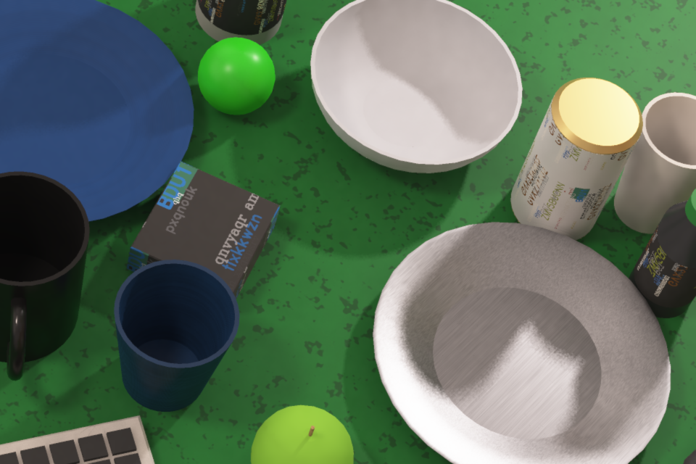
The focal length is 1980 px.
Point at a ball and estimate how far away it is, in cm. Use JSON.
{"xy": [236, 76], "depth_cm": 142.5}
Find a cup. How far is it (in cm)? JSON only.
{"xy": [654, 171], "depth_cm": 141.0}
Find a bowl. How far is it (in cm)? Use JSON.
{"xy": [415, 83], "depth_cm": 151.1}
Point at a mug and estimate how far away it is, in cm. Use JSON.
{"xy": [35, 253], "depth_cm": 136.2}
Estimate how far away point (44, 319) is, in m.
1.285
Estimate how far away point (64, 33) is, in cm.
146.8
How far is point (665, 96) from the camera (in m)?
1.424
